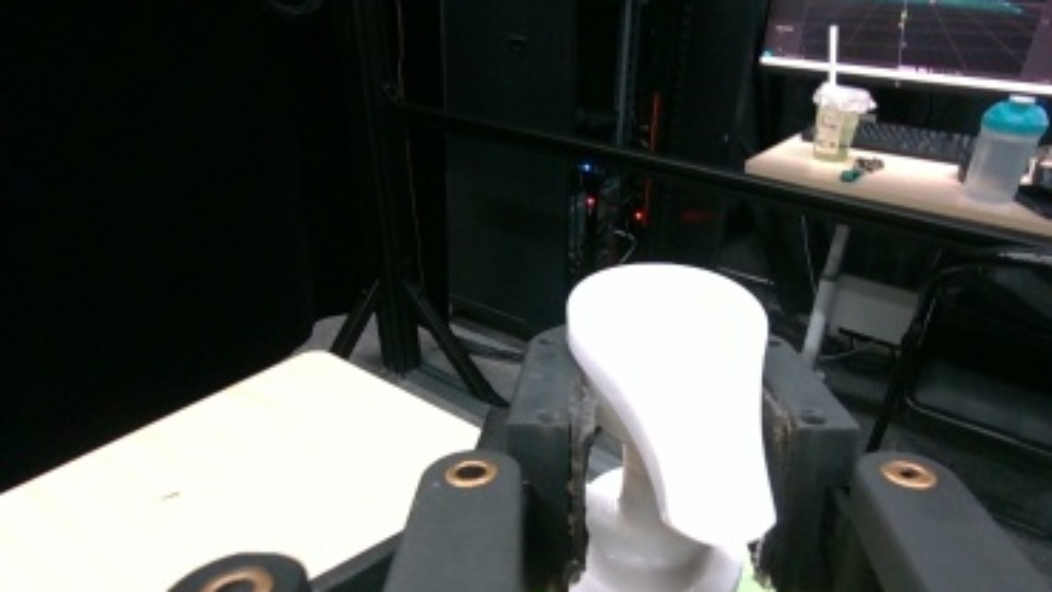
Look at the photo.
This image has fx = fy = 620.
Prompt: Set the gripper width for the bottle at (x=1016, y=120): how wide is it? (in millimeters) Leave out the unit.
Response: 80

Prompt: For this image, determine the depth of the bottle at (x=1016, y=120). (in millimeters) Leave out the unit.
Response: 931

